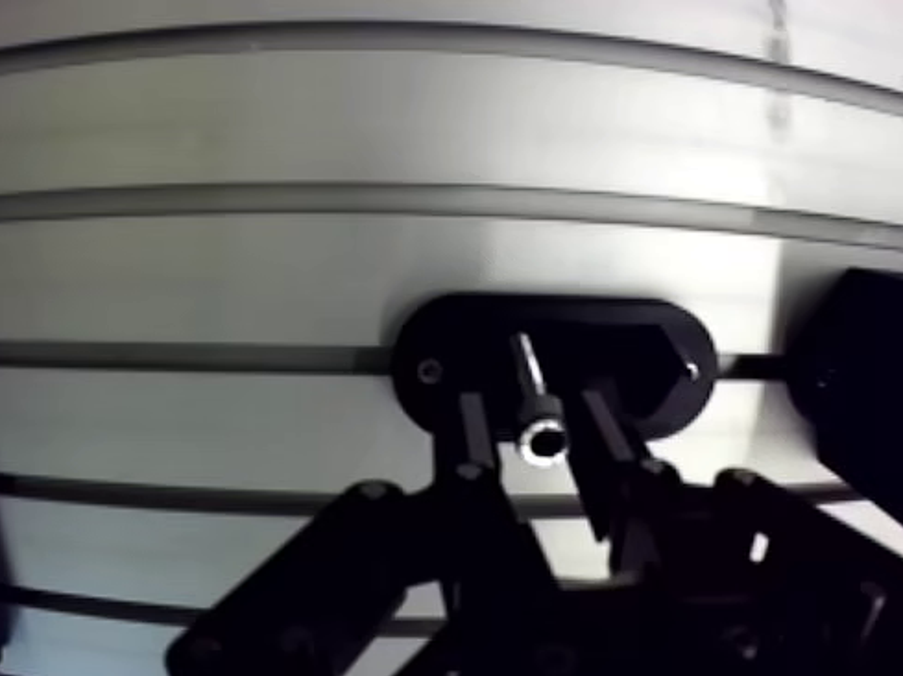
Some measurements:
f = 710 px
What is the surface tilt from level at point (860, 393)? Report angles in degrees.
82

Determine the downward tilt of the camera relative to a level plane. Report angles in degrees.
76

